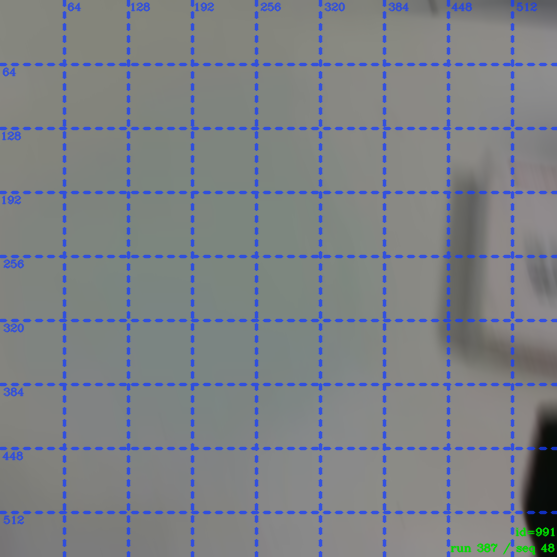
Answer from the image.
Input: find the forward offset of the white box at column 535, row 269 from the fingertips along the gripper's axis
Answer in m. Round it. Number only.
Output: 0.28
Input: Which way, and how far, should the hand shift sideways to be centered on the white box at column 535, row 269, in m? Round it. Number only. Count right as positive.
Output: 0.21
